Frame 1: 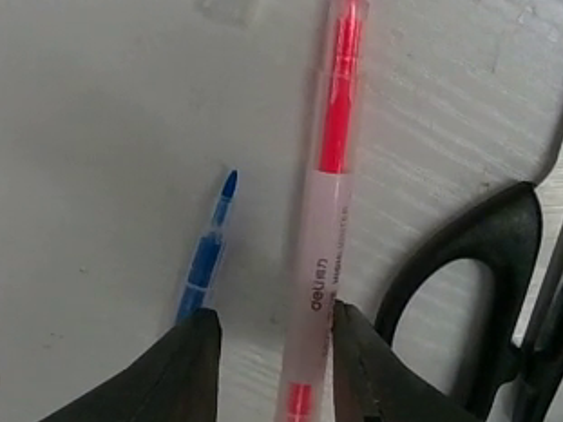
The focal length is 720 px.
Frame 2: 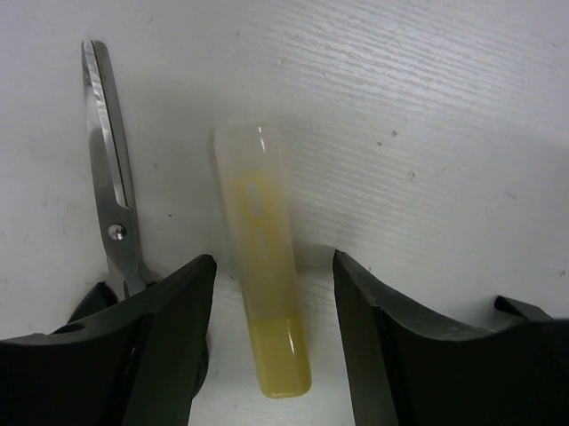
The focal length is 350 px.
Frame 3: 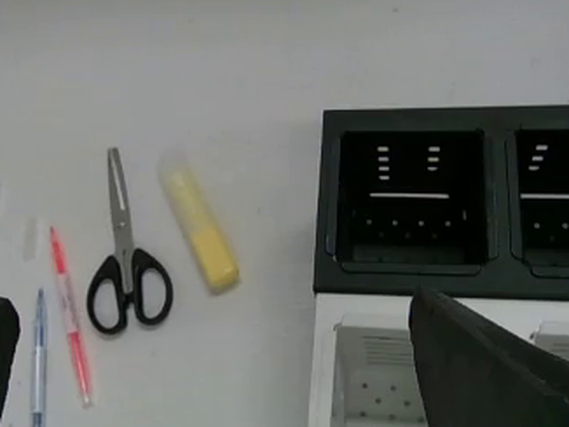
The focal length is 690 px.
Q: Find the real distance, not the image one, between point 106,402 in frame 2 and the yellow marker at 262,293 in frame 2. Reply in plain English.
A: distance from point 106,402 in frame 2 to the yellow marker at 262,293 in frame 2 is roughly 80 mm
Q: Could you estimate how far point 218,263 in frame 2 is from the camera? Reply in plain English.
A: Measured from the camera, point 218,263 in frame 2 is 152 mm away.
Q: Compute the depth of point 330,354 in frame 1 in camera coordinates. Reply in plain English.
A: From where the picture was taken, point 330,354 in frame 1 is about 165 mm away.
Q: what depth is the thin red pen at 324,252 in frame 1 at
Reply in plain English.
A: The thin red pen at 324,252 in frame 1 appears at a camera distance of 158 mm.
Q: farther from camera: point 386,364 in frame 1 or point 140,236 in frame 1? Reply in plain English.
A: Between point 140,236 in frame 1 and point 386,364 in frame 1, the one that lies farther from the camera is point 140,236 in frame 1.
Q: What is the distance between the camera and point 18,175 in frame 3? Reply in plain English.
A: The scene depth at point 18,175 in frame 3 is 562 mm.
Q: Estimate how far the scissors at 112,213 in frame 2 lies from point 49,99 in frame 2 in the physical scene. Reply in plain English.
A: Straight-line distance, point 49,99 in frame 2 to the scissors at 112,213 in frame 2: 48 mm.
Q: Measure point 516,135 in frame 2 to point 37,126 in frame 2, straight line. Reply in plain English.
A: Taking depth into account, point 516,135 in frame 2 and point 37,126 in frame 2 are 187 mm apart.
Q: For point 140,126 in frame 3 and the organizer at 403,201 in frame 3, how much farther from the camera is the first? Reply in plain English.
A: From the camera, point 140,126 in frame 3 is more distant than the organizer at 403,201 in frame 3 by 103 mm.
